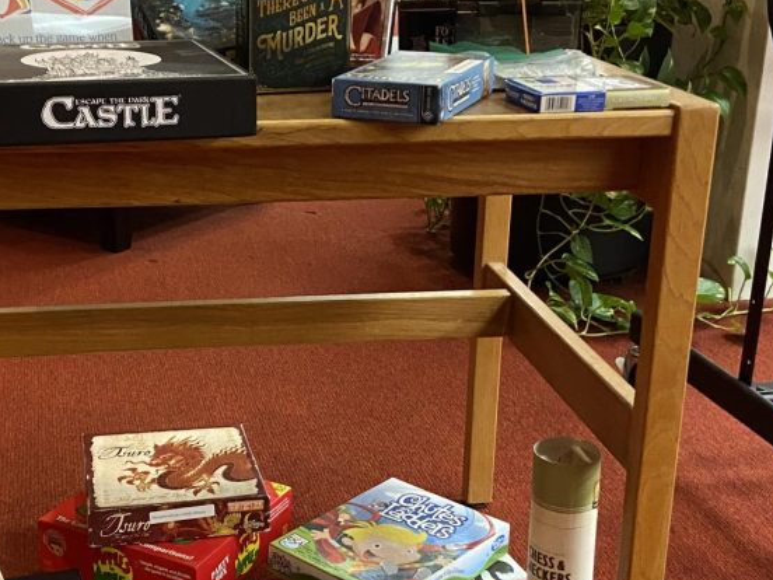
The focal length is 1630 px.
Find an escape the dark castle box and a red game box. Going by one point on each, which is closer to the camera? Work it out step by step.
Escape the dark castle box: at (100, 91), depth ≈ 143.4 cm
Red game box: at (157, 562), depth ≈ 205.1 cm
Compare the depths: 143.4 < 205.1
Answer: escape the dark castle box
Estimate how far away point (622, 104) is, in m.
1.595
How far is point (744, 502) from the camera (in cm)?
237.8
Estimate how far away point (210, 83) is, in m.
1.451
